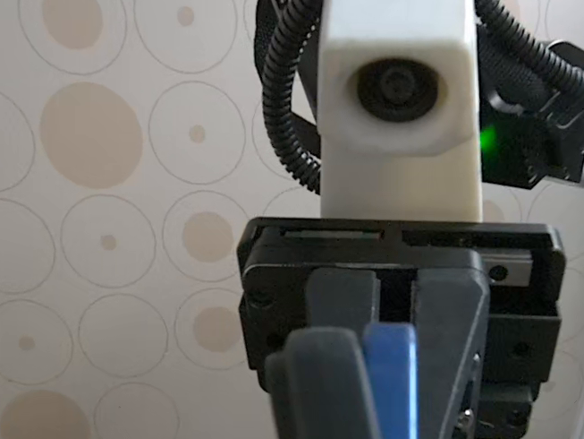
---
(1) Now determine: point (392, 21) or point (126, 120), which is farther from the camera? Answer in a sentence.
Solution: Ranking point (392, 21) and point (126, 120) by depth, the farther comes out as point (126, 120).
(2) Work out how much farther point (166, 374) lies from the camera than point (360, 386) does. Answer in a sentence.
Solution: Compared with point (360, 386), point (166, 374) is farther from the lens by 69.9 cm.
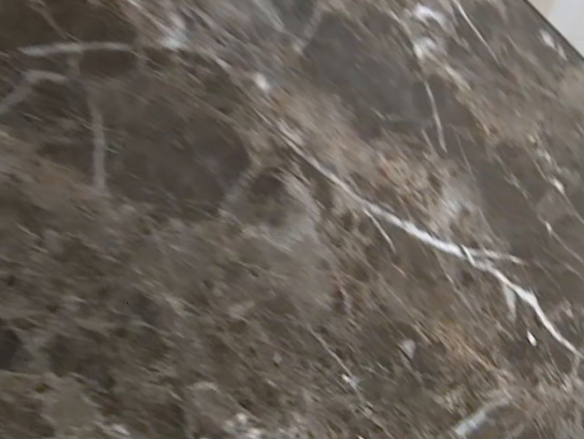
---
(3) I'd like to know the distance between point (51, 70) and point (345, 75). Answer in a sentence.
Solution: The direct distance between point (51, 70) and point (345, 75) works out to 14.1 cm.
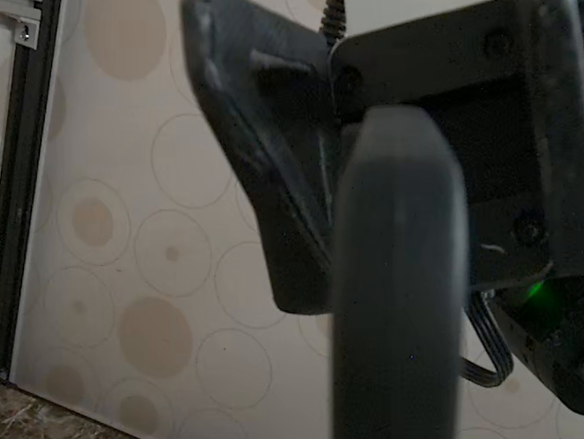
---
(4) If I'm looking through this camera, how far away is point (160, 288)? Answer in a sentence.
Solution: The distance between the camera and point (160, 288) comes out to 79.5 cm.
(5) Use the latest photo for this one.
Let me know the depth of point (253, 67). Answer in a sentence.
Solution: Measured from the camera, point (253, 67) is 11.3 cm away.
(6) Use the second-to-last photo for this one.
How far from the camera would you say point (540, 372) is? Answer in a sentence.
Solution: Point (540, 372) has a depth from the camera of 30.6 cm.
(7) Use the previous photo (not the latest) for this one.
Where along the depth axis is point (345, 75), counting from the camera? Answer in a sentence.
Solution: The photo places point (345, 75) at a depth of 32.8 cm.
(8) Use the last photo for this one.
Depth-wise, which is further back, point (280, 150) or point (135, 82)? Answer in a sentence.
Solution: Of point (280, 150) and point (135, 82), the one farther from the camera is point (135, 82).
